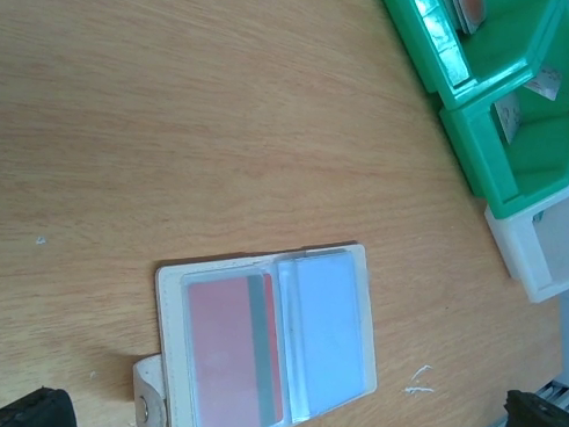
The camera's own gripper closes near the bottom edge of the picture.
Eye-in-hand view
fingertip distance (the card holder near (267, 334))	158 millimeters
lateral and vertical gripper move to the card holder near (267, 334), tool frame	12 millimeters to the left, 78 millimeters down
